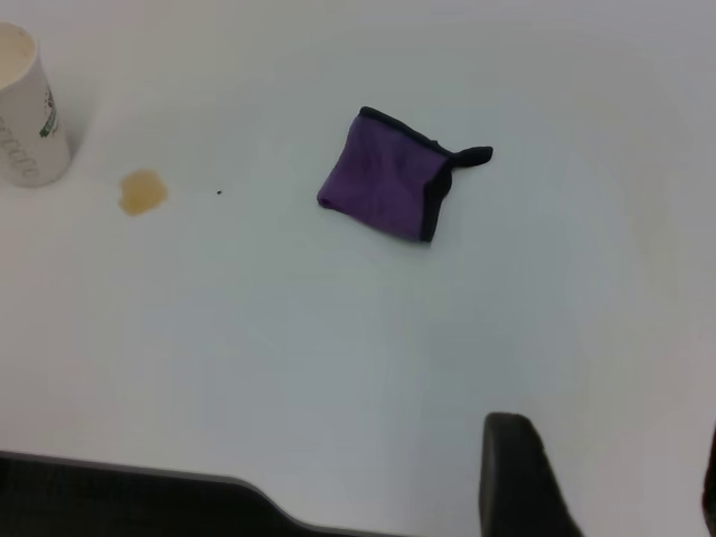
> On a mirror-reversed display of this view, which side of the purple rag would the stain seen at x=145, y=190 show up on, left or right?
Right
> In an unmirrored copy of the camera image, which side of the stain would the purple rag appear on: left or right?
Right
